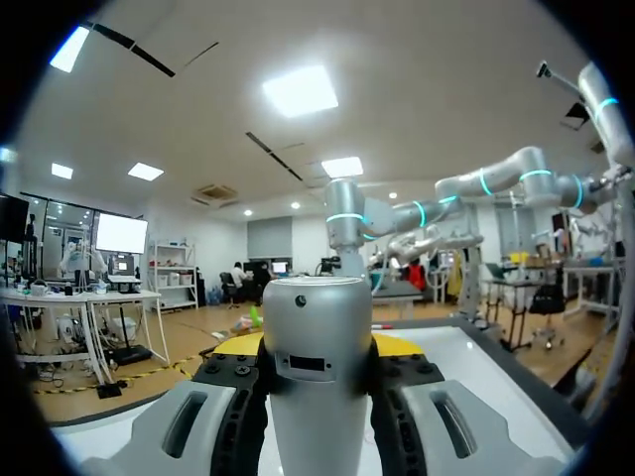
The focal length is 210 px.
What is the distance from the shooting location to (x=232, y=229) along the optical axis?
5787 mm

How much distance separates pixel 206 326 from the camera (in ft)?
9.659

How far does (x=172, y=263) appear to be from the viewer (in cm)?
399.1

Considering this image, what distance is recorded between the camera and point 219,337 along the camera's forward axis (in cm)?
250.6

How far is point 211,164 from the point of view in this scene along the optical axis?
113.65 inches

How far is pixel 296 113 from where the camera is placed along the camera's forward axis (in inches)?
75.15

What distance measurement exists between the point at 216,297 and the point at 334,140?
4751 mm

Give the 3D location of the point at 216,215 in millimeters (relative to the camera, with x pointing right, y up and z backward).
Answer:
(-2913, 814, -5255)

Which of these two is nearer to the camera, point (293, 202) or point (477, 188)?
point (477, 188)

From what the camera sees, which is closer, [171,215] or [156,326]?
[156,326]

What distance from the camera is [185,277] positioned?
412.6 centimetres

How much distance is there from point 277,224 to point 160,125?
4.315 m

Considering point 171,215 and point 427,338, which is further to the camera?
point 171,215

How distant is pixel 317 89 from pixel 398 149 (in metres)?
1.687

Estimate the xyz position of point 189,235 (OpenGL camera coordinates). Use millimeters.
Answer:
(-3364, 243, -4545)

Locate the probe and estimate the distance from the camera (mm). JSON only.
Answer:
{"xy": [320, 367], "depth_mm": 73}

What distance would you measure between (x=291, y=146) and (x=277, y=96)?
1.094 metres

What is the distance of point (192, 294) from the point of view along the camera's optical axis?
14.190 ft
